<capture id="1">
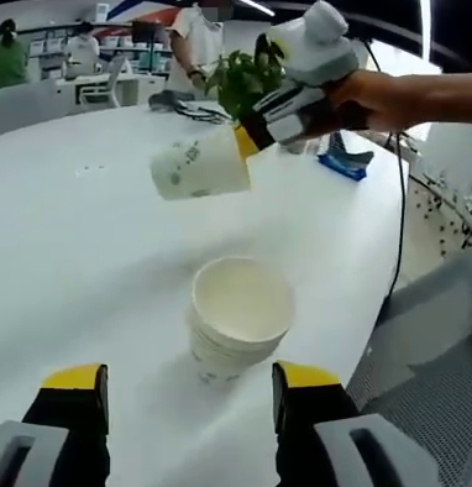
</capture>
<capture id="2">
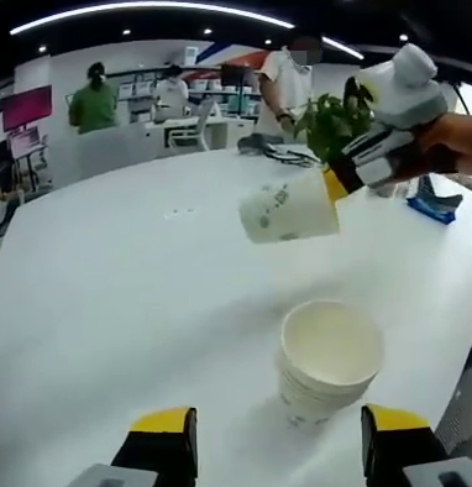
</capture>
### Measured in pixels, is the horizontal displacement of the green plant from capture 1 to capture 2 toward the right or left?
right

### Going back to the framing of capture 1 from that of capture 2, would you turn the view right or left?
right

